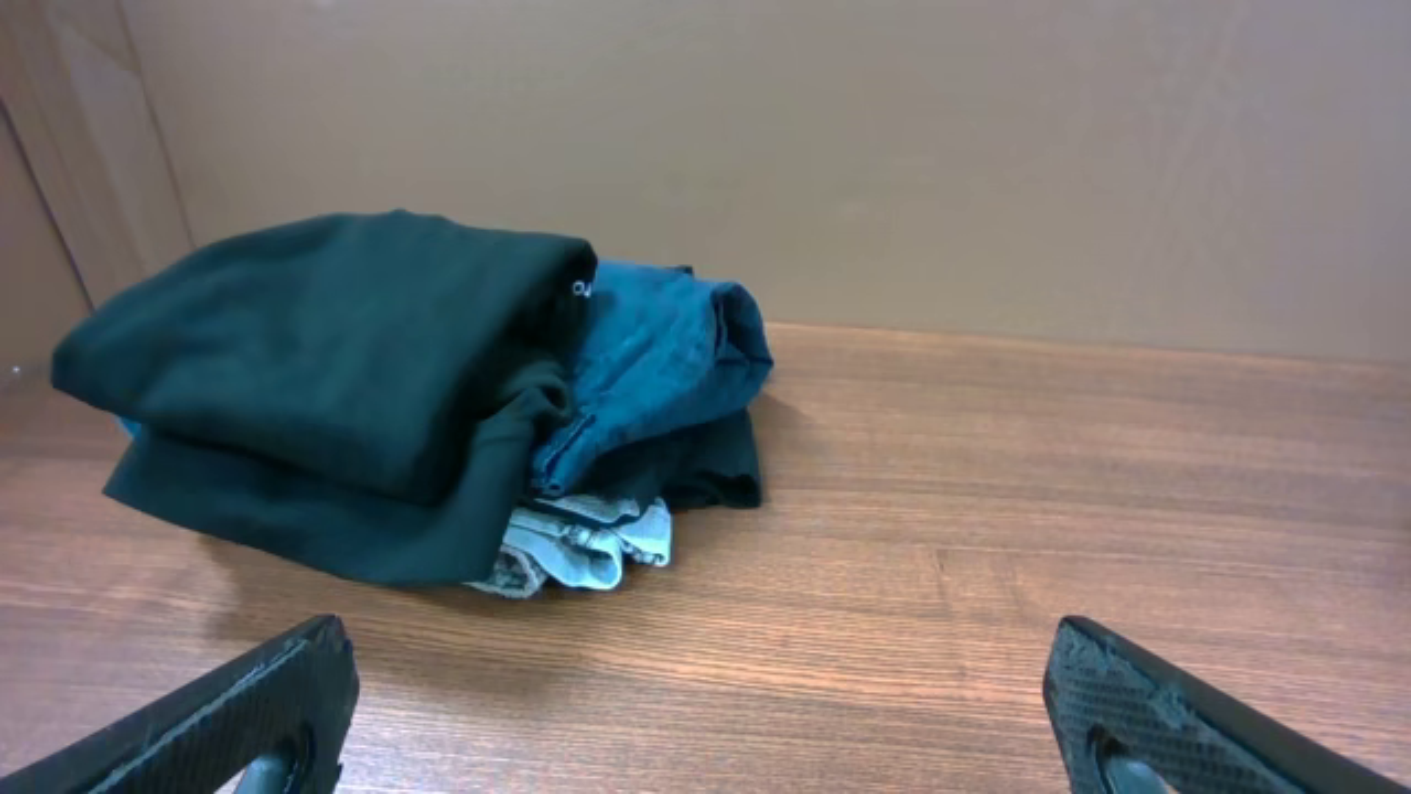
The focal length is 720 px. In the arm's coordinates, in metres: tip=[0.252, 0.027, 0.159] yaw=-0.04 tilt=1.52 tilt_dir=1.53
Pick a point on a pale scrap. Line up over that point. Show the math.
Pale scrap: at (583, 541)
Where the gripper would land: below the image
Error right in the image ≈ -0.052 m
Error up in the image ≈ 0.188 m
Image right, in the arm's axes = (cos(yaw), sin(yaw)) = (cos(-0.04), sin(-0.04)) = (0.999, -0.040)
Image up, in the arm's axes = (-sin(yaw), cos(yaw)) = (0.040, 0.999)
Move = error right × image right + error up × image up = -0.052 × (0.999, -0.040) + 0.188 × (0.040, 0.999) = (-0.044, 0.190) m
New position = tip + move = (0.252, 0.027) + (-0.044, 0.190) = (0.208, 0.217) m
Length of the move = √((-0.044)² + 0.190²) = 0.195 m
Lined up before moving (within 0.02 m)? 0.195 ≥ 0.02, so no
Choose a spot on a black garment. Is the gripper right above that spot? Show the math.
Black garment: at (331, 331)
Where the gripper would land: below the image
Error right in the image ≈ -0.166 m
Error up in the image ≈ 0.225 m
Image right, in the arm's axes = (cos(yaw), sin(yaw)) = (cos(-0.04), sin(-0.04)) = (0.999, -0.040)
Image up, in the arm's axes = (-sin(yaw), cos(yaw)) = (0.040, 0.999)
Move = error right × image right + error up × image up = -0.166 × (0.999, -0.040) + 0.225 × (0.040, 0.999) = (-0.157, 0.231) m
New position = tip + move = (0.252, 0.027) + (-0.157, 0.231) = (0.095, 0.258) m
Length of the move = √((-0.157)² + 0.231²) = 0.279 m
Lined up (within 0.02 m)? 0.279 ≥ 0.02, so no
